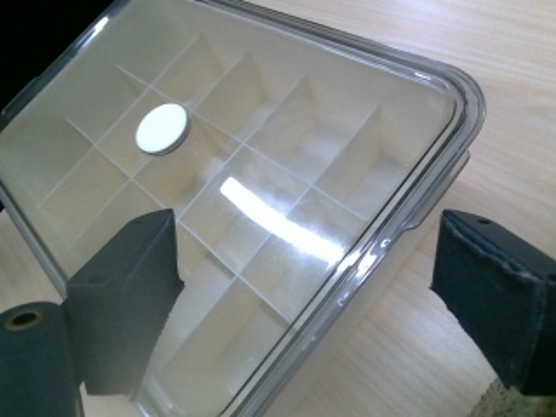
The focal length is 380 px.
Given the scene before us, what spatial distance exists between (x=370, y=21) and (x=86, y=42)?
0.780 feet

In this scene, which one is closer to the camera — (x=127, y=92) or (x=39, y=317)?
(x=39, y=317)

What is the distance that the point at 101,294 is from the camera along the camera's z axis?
6.4 cm

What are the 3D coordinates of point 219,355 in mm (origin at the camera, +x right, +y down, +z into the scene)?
(-35, 88, 225)

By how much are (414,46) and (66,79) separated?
27.9cm

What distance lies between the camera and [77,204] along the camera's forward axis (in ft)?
0.93

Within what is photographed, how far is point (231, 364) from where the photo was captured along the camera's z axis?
0.22 metres

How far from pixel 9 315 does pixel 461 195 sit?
23.0 cm

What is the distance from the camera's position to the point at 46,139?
0.31 metres

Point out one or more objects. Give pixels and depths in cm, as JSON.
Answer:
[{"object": "white knob", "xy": [160, 129], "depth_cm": 22.1}, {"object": "lid", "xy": [443, 96], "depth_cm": 17.6}]

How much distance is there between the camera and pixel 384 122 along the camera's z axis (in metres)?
0.23

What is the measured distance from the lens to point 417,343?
8.01 inches

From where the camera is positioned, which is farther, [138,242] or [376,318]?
[376,318]

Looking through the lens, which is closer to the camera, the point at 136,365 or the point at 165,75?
the point at 136,365

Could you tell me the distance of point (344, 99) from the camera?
238mm

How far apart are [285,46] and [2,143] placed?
0.759 ft

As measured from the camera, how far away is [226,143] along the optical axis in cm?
25.7

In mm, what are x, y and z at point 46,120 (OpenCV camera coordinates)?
(-190, -72, 304)
